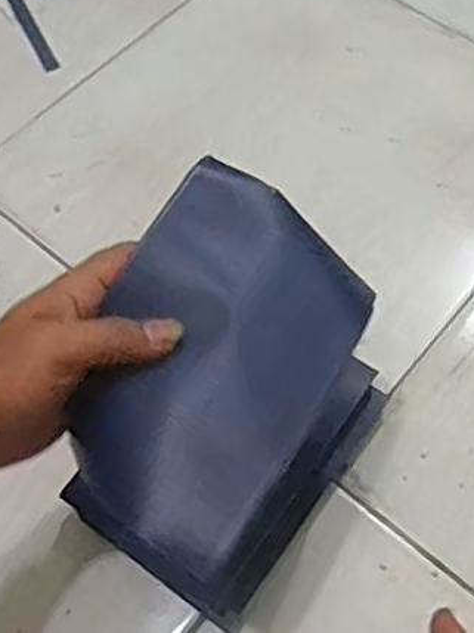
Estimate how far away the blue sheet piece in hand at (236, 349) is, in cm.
42.0
